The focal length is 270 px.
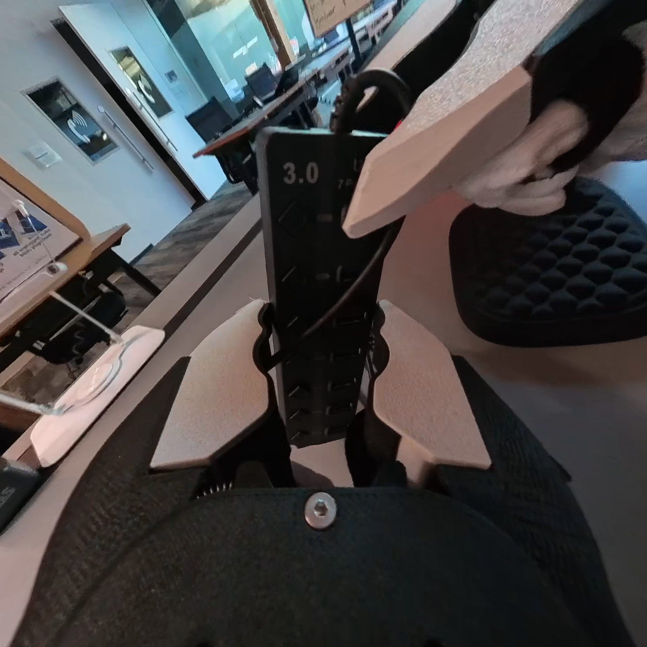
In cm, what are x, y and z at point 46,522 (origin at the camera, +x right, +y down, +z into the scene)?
(-29.8, 21.4, 29.2)

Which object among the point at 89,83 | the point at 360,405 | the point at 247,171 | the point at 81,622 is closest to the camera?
the point at 81,622

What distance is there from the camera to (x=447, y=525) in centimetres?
4.7

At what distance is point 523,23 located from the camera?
0.227ft

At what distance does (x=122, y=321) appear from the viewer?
275.0cm

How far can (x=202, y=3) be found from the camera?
13.127 feet

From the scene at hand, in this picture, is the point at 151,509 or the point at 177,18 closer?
the point at 151,509

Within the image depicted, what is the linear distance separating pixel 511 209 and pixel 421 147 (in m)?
0.09

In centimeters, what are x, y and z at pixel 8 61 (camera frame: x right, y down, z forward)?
(-344.5, -286.3, 296.7)

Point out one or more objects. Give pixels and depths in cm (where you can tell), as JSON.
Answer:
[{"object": "black mesh chair cushion", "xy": [560, 273]}, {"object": "long black USB hub", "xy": [308, 245], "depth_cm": 9.9}, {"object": "thick black cable", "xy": [371, 80]}, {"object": "thin black cable", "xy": [354, 286]}]

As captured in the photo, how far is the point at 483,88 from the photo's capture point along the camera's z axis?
0.07 m

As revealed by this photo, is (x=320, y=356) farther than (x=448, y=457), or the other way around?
(x=320, y=356)

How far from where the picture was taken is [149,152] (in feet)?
13.43

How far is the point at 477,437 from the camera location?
0.216ft

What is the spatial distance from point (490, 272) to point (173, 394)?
9.30 inches

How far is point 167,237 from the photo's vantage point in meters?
4.23

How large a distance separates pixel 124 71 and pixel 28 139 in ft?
5.16

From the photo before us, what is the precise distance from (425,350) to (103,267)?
5.907 ft
